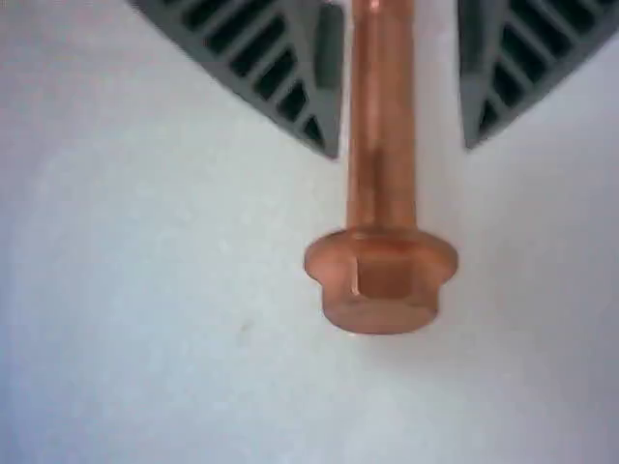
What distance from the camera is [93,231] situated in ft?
0.604

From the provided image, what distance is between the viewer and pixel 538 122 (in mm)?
170

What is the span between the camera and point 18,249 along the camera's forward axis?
0.187 meters

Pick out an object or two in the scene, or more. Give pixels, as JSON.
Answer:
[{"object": "copper bolt", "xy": [382, 242]}]

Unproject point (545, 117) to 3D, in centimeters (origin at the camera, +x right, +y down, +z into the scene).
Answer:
(9.1, -4.4, 16.9)

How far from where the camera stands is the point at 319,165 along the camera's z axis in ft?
0.576

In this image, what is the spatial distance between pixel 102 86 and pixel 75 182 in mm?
40

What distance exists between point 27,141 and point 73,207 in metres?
0.031

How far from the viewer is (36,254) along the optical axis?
18.7 cm

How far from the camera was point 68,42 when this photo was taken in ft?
0.547

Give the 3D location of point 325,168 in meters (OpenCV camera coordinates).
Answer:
(0.007, -0.025, 0.176)

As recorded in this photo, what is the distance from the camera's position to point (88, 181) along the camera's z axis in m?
0.179

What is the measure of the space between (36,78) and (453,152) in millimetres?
165

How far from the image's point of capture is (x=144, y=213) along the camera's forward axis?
18.2 cm

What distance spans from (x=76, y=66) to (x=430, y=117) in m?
0.138
